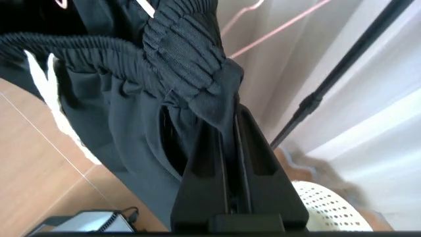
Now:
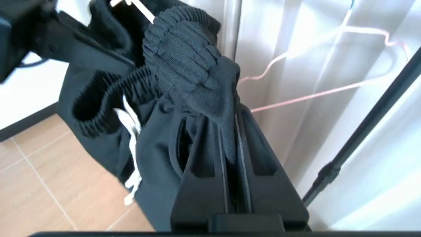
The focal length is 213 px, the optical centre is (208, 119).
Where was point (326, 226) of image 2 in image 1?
[302, 153]
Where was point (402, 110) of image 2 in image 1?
[398, 37]
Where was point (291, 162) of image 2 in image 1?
[276, 94]
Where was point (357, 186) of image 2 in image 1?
[336, 117]
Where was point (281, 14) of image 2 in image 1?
out of view
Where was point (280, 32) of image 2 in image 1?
out of view
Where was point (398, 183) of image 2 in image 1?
[375, 113]
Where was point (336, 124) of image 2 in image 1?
[326, 53]
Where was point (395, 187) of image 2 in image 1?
[371, 118]
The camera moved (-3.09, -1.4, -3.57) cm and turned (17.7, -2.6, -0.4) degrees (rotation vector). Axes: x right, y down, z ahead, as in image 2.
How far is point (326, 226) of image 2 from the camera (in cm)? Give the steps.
Same point in image 1: (302, 153)
Lens distortion: small
Without the rotation = (302, 153) rotated by (-17.7, 2.6, 0.4) degrees = (324, 229)
Parallax in y = 229 − 226 = 3 px, too small to triangulate
Depth by eye ≈ 106.9 cm
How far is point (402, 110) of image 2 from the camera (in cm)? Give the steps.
Same point in image 1: (398, 37)
Lens distortion: too large to triangulate
Depth by eye ≈ 60.1 cm
